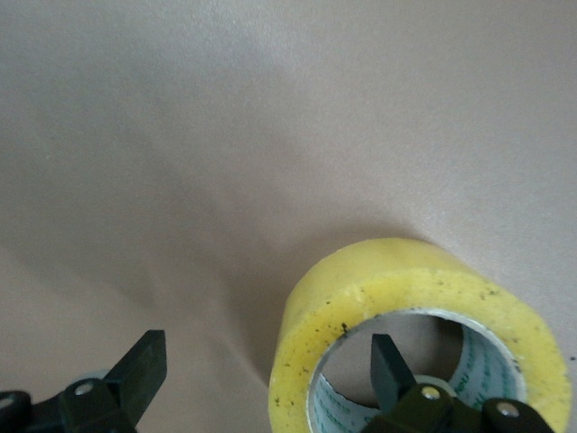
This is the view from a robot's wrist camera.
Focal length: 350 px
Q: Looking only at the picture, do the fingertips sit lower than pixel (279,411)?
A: No.
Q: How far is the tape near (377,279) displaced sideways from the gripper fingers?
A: Looks like 3.9cm to the right.
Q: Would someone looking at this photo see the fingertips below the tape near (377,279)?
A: Yes.
